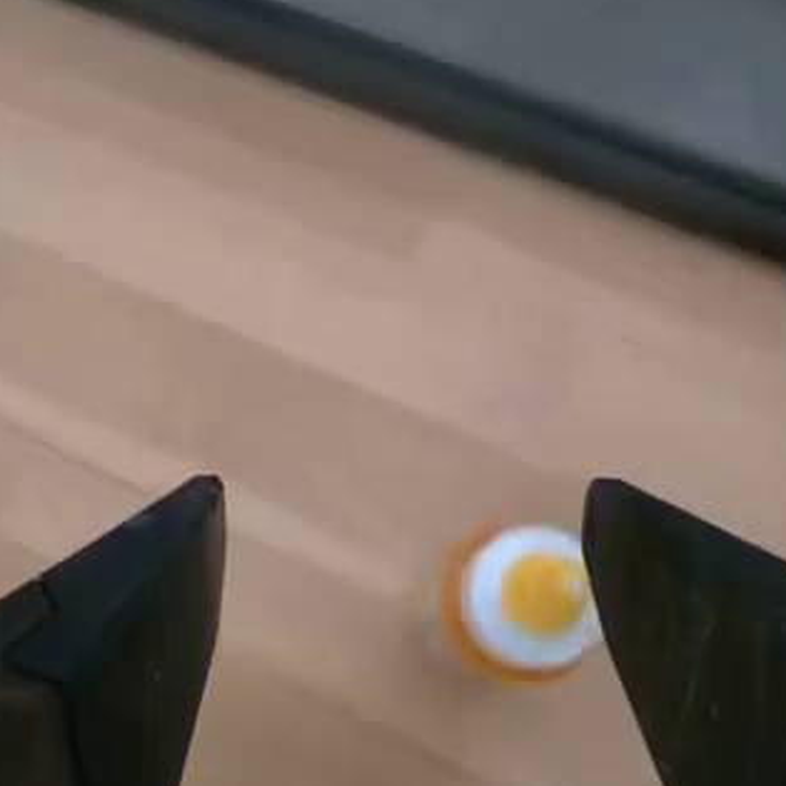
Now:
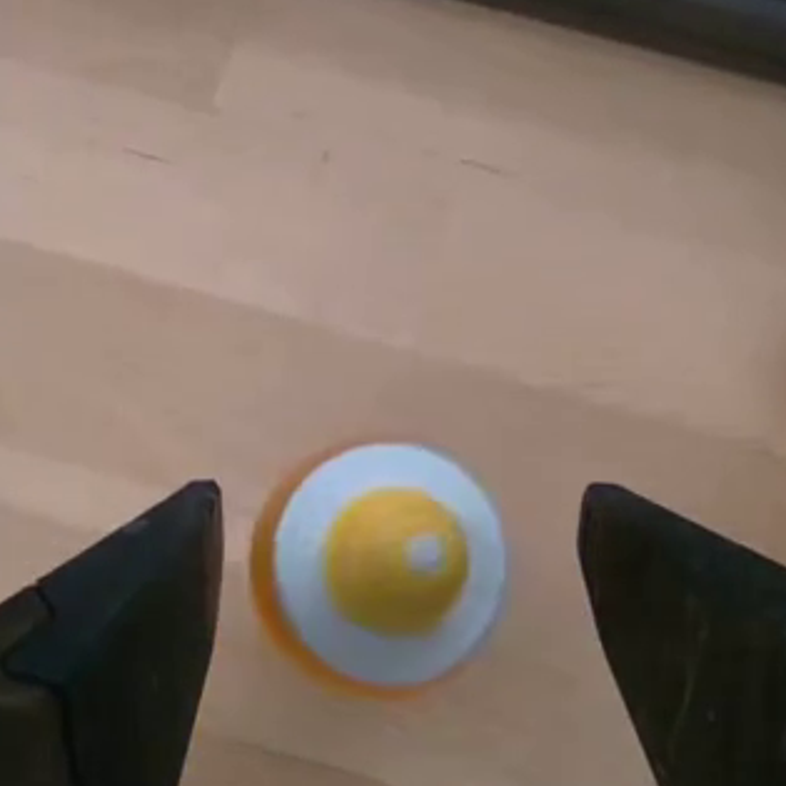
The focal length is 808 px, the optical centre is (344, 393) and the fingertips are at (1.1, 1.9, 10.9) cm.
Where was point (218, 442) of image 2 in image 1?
[400, 513]
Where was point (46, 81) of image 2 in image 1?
[298, 229]
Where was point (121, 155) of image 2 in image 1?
[347, 290]
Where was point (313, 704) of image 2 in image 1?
[477, 700]
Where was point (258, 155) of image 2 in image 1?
[443, 302]
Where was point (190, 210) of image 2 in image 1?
[392, 337]
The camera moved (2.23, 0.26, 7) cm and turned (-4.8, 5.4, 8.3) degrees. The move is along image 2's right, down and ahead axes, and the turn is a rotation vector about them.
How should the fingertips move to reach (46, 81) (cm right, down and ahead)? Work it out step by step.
Match in image 1: (298, 229)
Lens distortion: small
Corrected for the turn = (298, 229) rotated by (4.8, -5.4, -8.3) degrees = (190, 169)
Shift in x = 190 - 46 = 144 px
Pixels from centre = 190 - 344 = -154 px
Depth = (focal length * move right - pixels from centre * move ahead) / shift = (808 * 2.23 - (-154) * 7) / 144 = (1801.84 - (-1078)) / 144 = 2879.84 / 144 = 20.0 cm
Right of the camera = (x - centre x) * depth / focal length = (46 - 344) * 20.0 / 808 = -7.4 cm
Down from the camera = (y - centre y) * depth / focal length = (81 - 393) * 20.0 / 808 = -7.7 cm
Offset = (right, down, depth) - fingertips = (-7.4, -7.7, 20.0) - (1.1, 1.9, 10.9) = (-8.5, -9.6, 9.1) cm
If I closed now, would that point be between the fingertips? no
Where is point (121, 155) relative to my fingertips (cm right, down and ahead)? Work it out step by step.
Match in image 1: (347, 290)
Lens distortion: small
Corrected for the turn = (347, 290) rotated by (4.8, -5.4, -8.3) degrees = (250, 226)
Shift in x = 250 - 121 = 129 px
Pixels from centre = 250 - 344 = -94 px
Depth = (focal length * move right - pixels from centre * move ahead) / shift = (808 * 2.23 - (-94) * 7) / 129 = (1801.84 - (-658)) / 129 = 2459.84 / 129 = 19.1 cm
Right of the camera = (x - centre x) * depth / focal length = (121 - 344) * 19.1 / 808 = -5.3 cm
Down from the camera = (y - centre y) * depth / focal length = (155 - 393) * 19.1 / 808 = -5.6 cm
Offset = (right, down, depth) - fingertips = (-5.3, -5.6, 19.1) - (1.1, 1.9, 10.9) = (-6.4, -7.5, 8.2) cm
If I closed now, would that point be between the fingertips? no
